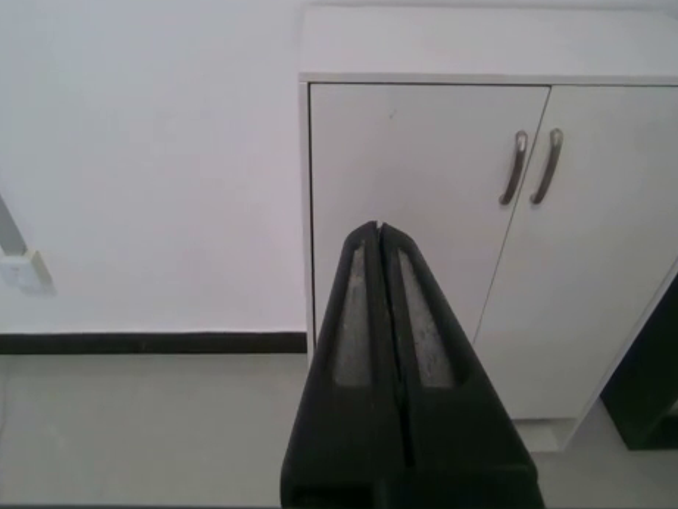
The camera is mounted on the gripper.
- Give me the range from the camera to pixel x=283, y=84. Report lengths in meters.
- That's 0.665 meters.
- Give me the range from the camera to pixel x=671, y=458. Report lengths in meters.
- That's 0.889 meters.
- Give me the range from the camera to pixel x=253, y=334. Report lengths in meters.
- That's 0.979 meters.
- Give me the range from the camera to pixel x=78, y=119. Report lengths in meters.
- That's 0.690 meters.
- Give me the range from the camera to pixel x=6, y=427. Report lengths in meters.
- That's 0.893 meters.
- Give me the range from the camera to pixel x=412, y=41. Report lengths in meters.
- That's 0.490 meters.
